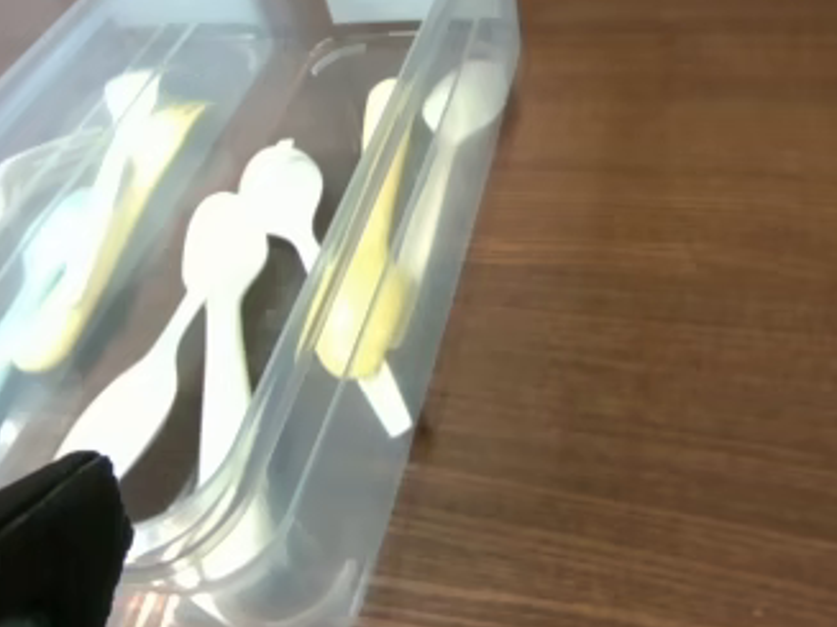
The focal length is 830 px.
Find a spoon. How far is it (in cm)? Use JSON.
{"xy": [280, 188], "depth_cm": 34.4}
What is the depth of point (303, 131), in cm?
38.5
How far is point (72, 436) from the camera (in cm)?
26.7
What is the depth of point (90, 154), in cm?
38.2
